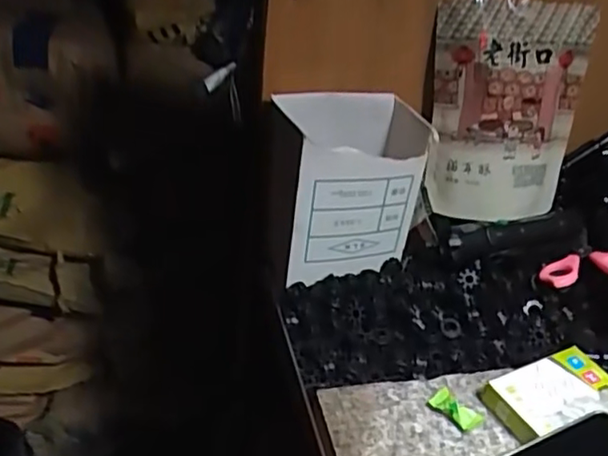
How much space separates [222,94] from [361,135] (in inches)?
12.56

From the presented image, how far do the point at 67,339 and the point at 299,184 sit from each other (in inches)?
34.98

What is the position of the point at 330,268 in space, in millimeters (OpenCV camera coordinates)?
(24, 37, 568)

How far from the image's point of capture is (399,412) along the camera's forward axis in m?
0.44

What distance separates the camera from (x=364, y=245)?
56.9 cm

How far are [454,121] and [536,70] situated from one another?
0.08m

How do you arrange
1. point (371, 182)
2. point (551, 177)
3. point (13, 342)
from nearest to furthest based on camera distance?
point (371, 182)
point (551, 177)
point (13, 342)

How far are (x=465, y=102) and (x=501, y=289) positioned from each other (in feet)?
0.56

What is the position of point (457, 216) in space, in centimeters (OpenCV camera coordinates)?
(14.5, -1.0, 58.9)

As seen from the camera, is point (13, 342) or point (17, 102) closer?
point (17, 102)

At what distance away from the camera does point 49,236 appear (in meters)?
1.05

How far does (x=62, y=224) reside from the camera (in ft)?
3.42

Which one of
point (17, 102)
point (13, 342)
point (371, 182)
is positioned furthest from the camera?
point (13, 342)

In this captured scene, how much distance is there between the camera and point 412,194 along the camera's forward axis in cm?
56.0

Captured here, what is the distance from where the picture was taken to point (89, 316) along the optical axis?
119.2 centimetres

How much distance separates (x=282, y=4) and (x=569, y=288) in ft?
1.15

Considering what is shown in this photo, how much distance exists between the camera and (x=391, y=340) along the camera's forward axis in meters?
0.52

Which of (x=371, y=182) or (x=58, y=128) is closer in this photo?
(x=371, y=182)

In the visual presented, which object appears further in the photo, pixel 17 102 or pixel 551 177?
pixel 17 102

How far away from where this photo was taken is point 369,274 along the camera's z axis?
573 millimetres

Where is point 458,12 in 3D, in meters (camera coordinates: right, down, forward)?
(0.134, -0.185, 0.551)

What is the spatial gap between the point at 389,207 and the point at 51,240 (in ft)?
2.29

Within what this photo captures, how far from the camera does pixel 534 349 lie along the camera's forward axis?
1.619ft
